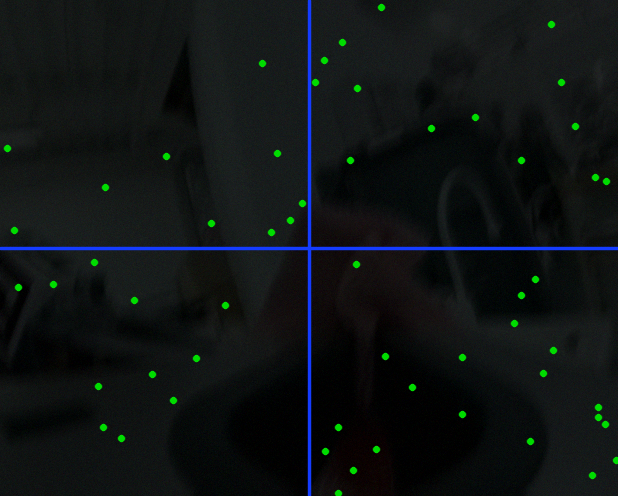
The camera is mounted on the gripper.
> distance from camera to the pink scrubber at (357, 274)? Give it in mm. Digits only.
108
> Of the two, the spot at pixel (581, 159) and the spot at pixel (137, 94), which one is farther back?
spot at pixel (581, 159)
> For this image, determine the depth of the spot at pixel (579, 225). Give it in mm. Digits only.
883
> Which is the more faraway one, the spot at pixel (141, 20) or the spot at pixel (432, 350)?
spot at pixel (141, 20)
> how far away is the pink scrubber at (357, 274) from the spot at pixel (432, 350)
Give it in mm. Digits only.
37
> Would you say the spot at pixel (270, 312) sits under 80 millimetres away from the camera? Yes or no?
no
